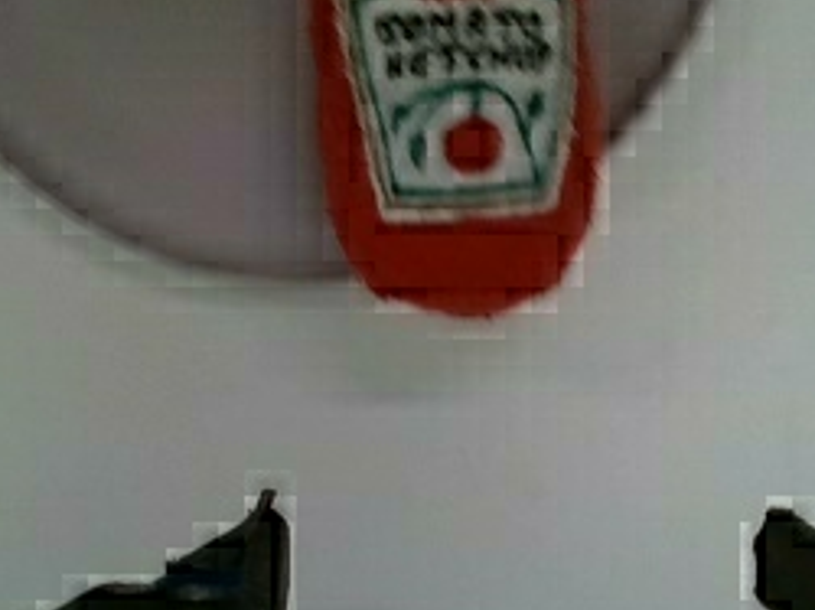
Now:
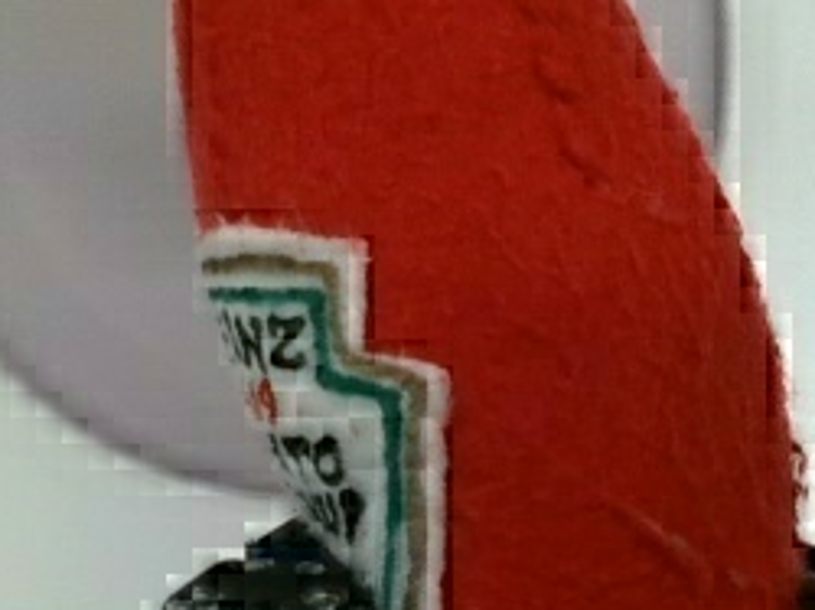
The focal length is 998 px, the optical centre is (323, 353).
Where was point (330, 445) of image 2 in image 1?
moved
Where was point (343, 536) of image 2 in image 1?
moved
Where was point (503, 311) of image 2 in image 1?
out of view
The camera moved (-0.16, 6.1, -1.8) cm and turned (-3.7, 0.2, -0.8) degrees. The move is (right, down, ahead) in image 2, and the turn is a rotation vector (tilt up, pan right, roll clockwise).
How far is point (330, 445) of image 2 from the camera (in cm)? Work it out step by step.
Same point in image 1: it moved, so can't triangulate
Estimated depth ≈ 12.5 cm
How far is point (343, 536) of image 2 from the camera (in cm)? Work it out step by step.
Same point in image 1: it moved, so can't triangulate
Estimated depth ≈ 12.6 cm
